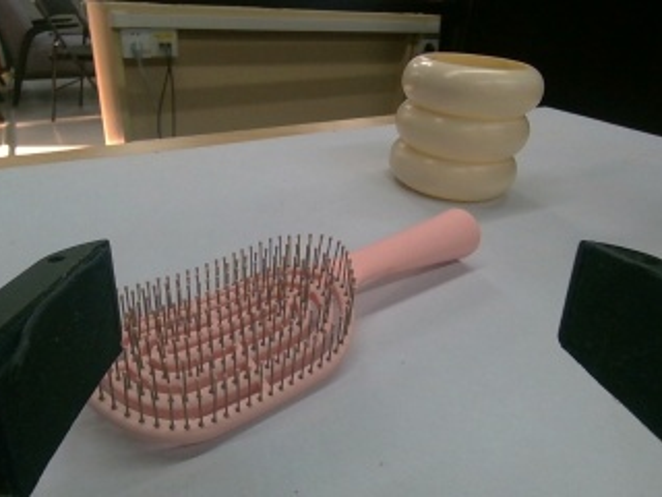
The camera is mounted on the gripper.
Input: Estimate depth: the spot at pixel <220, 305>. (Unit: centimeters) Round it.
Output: around 21 centimeters
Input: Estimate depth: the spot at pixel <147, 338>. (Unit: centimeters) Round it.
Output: around 18 centimeters
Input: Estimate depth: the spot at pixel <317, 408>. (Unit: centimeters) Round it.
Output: around 18 centimeters
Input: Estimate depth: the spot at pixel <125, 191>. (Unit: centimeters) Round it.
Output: around 33 centimeters
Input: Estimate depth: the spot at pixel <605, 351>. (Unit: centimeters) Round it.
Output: around 9 centimeters
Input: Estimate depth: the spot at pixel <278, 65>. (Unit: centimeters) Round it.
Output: around 164 centimeters
